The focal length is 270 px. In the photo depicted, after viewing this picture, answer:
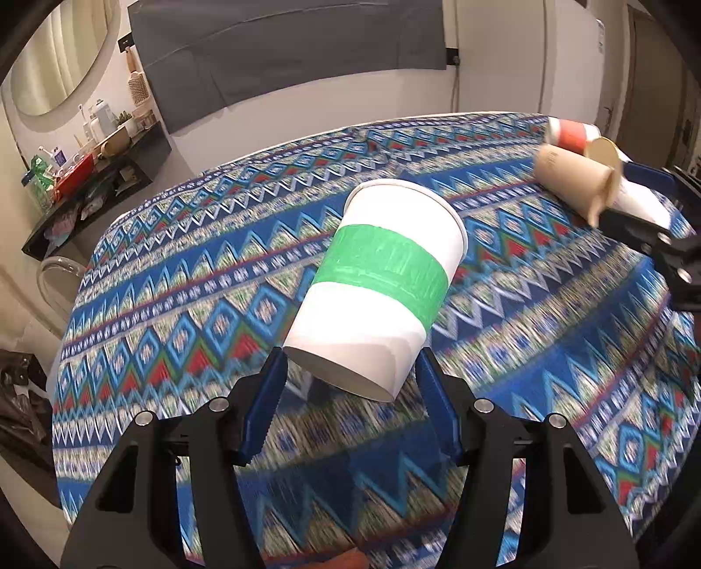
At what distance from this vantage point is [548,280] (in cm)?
16.3

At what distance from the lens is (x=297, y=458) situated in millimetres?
115

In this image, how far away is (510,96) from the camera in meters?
0.705

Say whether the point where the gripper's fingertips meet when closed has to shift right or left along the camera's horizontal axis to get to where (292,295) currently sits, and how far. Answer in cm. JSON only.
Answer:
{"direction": "left", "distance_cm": 3.9}

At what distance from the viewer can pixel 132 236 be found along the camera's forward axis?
0.271m

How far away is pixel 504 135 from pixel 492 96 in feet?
2.533

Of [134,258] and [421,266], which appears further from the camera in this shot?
[134,258]

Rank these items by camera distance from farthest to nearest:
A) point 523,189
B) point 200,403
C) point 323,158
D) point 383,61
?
1. point 383,61
2. point 323,158
3. point 523,189
4. point 200,403

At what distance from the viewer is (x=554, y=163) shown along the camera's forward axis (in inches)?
7.71

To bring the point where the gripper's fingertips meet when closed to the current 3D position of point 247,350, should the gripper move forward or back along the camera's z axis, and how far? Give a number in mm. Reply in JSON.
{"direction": "forward", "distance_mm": 27}

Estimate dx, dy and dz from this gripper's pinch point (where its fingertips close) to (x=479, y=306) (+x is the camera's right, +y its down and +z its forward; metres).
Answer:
(0.083, -0.022, 0.028)

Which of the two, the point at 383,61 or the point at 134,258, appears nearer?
the point at 134,258

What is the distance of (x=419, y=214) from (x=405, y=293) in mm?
39

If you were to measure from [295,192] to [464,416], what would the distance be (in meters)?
0.254

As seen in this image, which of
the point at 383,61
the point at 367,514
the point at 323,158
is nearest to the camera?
the point at 367,514

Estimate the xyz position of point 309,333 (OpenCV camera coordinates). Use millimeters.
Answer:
(-15, 17, 98)

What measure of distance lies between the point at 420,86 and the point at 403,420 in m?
1.242

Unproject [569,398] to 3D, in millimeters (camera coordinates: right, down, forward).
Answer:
(131, 67, 110)

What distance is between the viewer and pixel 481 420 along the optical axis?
6.6cm

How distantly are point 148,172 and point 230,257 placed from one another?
2.235ft

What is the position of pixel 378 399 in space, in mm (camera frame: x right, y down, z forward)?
(12, 48, 107)

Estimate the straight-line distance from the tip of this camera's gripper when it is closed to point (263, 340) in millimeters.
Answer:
63

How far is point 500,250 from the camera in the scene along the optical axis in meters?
0.186

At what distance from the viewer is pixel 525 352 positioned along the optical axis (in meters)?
0.134

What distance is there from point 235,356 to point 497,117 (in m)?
0.540

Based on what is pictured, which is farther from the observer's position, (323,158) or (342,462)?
(323,158)

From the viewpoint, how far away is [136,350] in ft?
0.533
